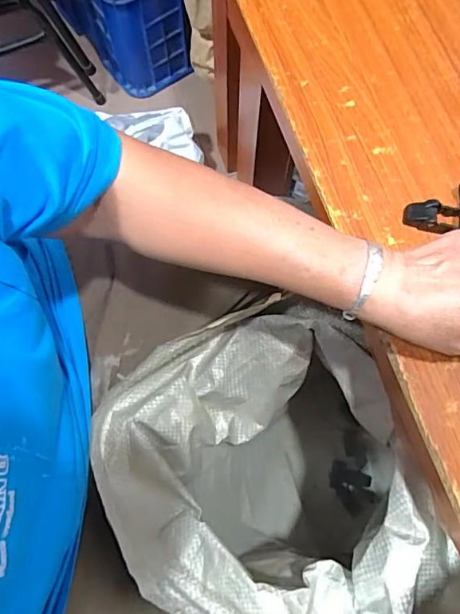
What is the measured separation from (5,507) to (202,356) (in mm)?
288

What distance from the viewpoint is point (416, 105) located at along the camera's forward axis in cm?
46.1

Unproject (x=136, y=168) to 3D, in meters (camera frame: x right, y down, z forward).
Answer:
(-0.064, -0.095, 0.328)

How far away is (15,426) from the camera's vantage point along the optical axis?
0.31 m

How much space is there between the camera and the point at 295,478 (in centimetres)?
87.2

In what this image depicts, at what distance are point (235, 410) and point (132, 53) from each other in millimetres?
896

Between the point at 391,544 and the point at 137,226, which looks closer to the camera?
the point at 137,226

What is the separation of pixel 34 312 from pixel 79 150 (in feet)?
0.35

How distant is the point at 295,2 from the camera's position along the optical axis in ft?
1.58

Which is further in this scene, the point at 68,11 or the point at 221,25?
the point at 68,11

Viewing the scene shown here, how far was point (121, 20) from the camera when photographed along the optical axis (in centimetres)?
98.5

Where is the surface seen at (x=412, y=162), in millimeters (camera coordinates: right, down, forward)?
(169, -135, 441)

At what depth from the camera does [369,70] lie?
0.47m

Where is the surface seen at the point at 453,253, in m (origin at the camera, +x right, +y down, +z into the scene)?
(0.155, -0.038, 0.334)

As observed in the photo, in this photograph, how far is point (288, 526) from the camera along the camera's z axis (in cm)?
81.4

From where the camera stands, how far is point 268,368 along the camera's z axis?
0.54 m

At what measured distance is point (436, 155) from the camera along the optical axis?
0.44 m

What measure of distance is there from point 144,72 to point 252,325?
88.1cm

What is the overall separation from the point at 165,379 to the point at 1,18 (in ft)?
2.60

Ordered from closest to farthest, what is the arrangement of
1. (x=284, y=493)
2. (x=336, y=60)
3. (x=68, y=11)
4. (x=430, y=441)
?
(x=430, y=441) → (x=336, y=60) → (x=284, y=493) → (x=68, y=11)

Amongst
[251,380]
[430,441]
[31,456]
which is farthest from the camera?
[251,380]

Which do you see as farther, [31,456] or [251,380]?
[251,380]

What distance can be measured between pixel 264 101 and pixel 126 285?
0.34 m
